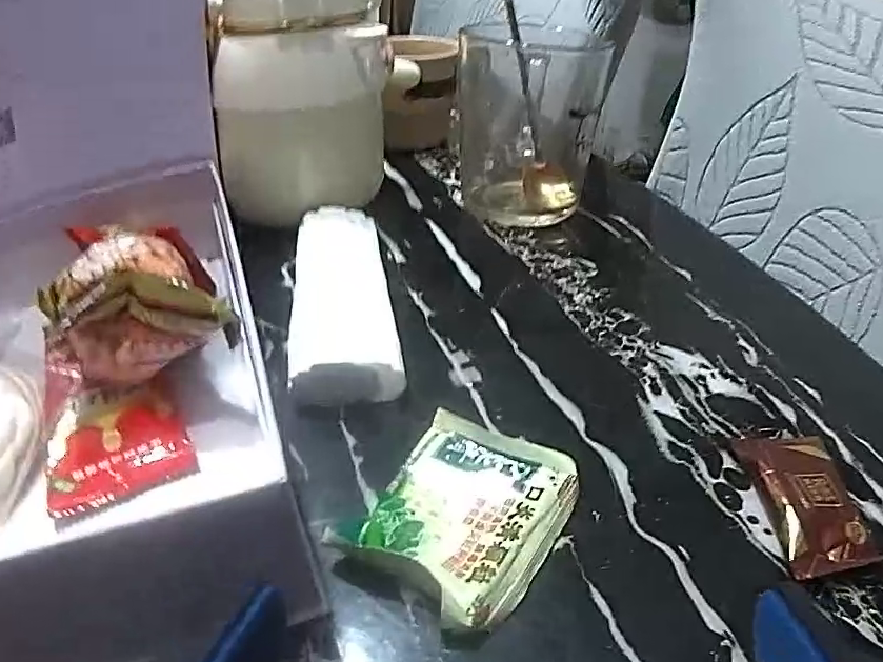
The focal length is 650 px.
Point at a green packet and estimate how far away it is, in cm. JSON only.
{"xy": [465, 517], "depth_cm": 19.6}
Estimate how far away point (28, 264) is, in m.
0.249
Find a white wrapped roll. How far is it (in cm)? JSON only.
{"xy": [349, 306], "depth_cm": 25.2}
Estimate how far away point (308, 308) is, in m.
0.248
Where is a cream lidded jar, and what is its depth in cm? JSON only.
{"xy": [297, 117], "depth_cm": 28.2}
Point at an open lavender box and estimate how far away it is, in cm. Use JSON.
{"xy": [23, 633], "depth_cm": 12.3}
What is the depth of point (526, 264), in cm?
32.8
